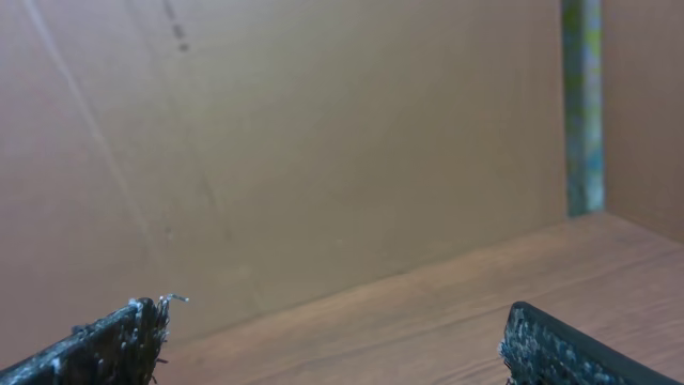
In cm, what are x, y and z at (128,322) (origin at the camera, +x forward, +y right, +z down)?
(7.9, -4.8, 3.0)

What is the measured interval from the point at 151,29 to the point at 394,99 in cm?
40.4

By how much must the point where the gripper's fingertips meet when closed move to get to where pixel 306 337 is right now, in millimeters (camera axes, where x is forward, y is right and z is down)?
(518, -58, 225)

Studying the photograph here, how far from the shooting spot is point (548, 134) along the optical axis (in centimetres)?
64.9

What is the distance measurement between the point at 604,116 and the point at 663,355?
42.0 centimetres

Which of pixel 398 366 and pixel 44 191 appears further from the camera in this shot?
pixel 44 191

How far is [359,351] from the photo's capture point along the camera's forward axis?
1.803ft

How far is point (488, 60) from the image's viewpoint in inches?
23.28

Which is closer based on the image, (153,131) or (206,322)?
(153,131)

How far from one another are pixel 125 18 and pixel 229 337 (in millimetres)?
580

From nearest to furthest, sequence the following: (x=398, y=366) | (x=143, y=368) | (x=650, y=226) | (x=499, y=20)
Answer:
(x=143, y=368), (x=398, y=366), (x=499, y=20), (x=650, y=226)

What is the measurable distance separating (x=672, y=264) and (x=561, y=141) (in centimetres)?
25.9

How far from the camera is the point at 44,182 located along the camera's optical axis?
0.58 metres

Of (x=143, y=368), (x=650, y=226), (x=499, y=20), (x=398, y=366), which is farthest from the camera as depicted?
(x=650, y=226)

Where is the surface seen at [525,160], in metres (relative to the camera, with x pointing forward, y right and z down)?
(0.662, 0.357, -0.057)

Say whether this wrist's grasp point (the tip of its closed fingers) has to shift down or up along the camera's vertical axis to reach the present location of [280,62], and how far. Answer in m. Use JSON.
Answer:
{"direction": "up", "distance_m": 0.242}

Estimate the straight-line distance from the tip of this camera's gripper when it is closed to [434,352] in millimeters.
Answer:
478

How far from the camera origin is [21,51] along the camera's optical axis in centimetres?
52.3

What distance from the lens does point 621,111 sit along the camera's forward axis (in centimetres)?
60.1

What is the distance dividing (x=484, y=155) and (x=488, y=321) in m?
0.30

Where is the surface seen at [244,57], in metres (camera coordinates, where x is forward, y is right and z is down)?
(0.555, -0.152, -0.214)

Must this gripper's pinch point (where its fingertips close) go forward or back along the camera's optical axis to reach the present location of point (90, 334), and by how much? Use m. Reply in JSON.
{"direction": "back", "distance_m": 0.026}

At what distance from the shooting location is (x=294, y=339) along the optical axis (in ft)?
2.02

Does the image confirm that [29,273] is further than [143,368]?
Yes

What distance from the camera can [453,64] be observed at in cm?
58.8

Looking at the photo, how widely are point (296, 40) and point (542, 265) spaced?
1.854 feet

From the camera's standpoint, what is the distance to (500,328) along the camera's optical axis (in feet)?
1.67
